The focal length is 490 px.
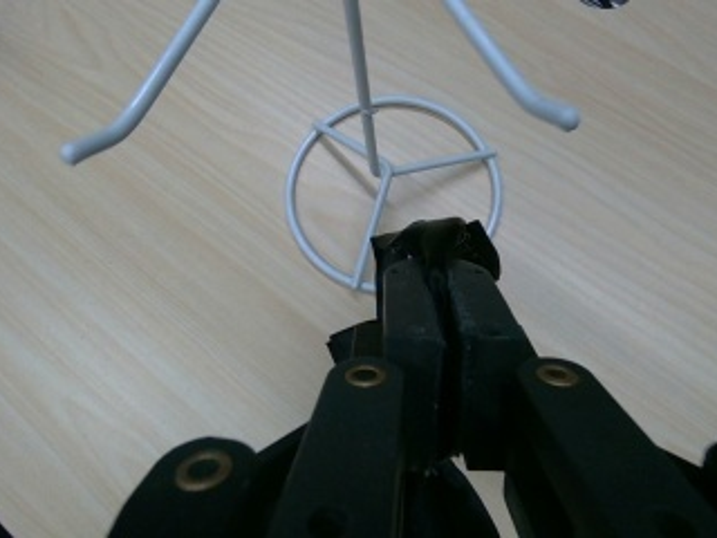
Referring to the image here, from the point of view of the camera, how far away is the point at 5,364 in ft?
0.986

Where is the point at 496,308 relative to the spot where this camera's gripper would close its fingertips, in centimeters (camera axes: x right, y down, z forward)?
(0.9, 0.1, -2.6)

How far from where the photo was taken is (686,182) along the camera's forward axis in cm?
29.4

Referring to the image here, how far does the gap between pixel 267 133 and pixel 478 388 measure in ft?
0.947

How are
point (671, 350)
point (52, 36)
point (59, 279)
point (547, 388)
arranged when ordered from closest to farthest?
point (547, 388) < point (671, 350) < point (59, 279) < point (52, 36)

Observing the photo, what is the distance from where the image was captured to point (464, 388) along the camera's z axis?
0.077m

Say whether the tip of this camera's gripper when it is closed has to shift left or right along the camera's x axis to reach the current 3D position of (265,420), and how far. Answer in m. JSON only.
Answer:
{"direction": "left", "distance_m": 0.068}

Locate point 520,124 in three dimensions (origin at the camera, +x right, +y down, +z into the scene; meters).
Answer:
(0.108, -0.096, 0.316)

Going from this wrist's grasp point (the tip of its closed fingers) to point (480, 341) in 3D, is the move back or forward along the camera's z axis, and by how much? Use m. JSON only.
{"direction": "back", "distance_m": 0.036}

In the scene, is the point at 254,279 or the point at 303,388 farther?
the point at 254,279

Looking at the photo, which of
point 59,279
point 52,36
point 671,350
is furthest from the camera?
point 52,36

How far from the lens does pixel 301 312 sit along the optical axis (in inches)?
11.56

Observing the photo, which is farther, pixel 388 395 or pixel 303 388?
pixel 303 388

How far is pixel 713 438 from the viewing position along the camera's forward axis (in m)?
0.251

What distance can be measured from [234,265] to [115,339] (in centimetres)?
8.2

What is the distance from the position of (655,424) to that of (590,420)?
0.246m

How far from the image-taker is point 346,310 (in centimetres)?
29.1

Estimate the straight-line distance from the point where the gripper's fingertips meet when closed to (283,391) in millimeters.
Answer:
190

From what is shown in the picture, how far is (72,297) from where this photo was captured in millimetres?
310

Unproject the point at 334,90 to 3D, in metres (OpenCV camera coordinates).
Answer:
(-0.016, -0.123, 0.337)

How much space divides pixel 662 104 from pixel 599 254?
4.66 inches

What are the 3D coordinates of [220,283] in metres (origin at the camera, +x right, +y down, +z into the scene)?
(-0.084, 0.009, 0.304)

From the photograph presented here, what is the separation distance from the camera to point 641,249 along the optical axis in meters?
0.284

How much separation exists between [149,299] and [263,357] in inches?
3.20

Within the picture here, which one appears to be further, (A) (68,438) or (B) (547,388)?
(A) (68,438)

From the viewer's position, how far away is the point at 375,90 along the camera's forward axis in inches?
13.15

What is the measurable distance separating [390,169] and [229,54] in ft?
0.536
